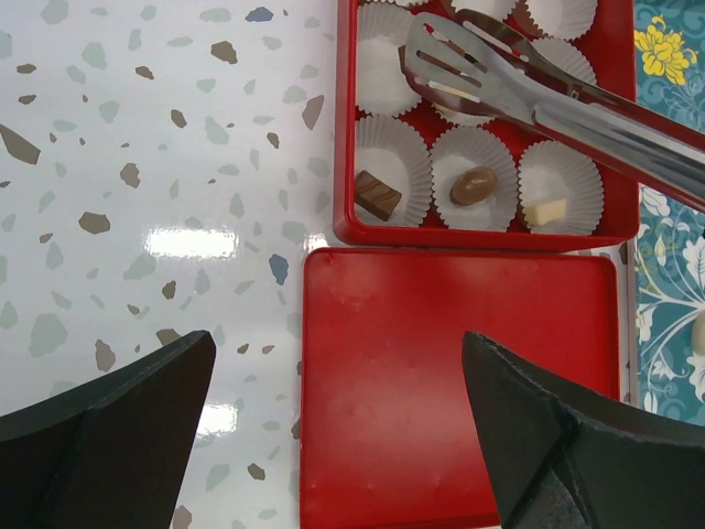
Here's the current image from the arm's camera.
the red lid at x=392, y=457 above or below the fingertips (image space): below
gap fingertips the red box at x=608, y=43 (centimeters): 32
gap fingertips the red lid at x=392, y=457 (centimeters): 20
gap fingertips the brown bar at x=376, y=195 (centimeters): 17
